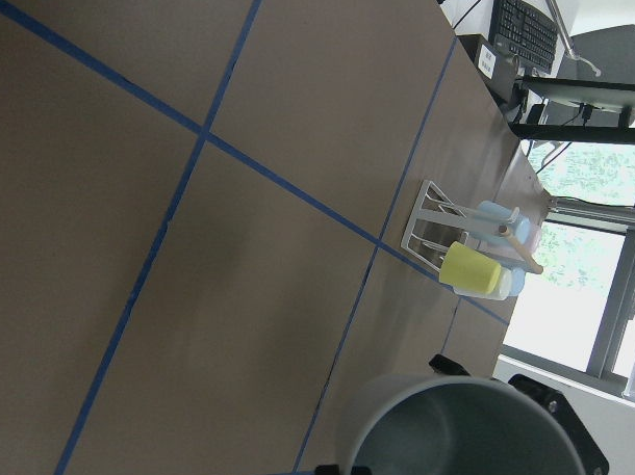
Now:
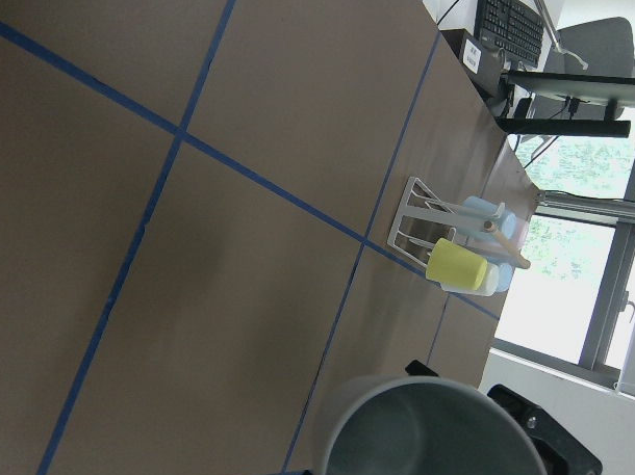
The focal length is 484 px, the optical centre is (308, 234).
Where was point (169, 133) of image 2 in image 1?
[193, 133]
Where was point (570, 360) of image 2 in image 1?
[578, 367]
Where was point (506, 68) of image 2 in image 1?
[520, 73]
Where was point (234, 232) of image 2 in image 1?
[253, 231]
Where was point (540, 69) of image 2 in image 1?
[553, 75]
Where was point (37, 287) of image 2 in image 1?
[64, 281]
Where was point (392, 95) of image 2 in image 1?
[409, 98]
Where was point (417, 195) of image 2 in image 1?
[431, 199]
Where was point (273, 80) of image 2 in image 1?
[294, 82]
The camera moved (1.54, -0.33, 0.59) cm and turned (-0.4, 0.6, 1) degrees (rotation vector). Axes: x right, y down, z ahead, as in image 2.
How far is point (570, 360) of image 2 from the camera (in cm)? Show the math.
In image 1: (578, 367)
Lens distortion: small
Corrected for the turn = (578, 367) rotated by (0.4, -0.6, -1) degrees = (573, 358)
Parallax in x = 573 - 570 = 3 px, too small to triangulate
Estimated depth ~ 252.0 cm
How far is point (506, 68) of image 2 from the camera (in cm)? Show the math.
In image 1: (520, 73)
Lens distortion: small
Corrected for the turn = (520, 73) rotated by (0.4, -0.6, -1) degrees = (512, 66)
Parallax in x = 512 - 506 = 6 px, too small to triangulate
Estimated depth ~ 129.7 cm
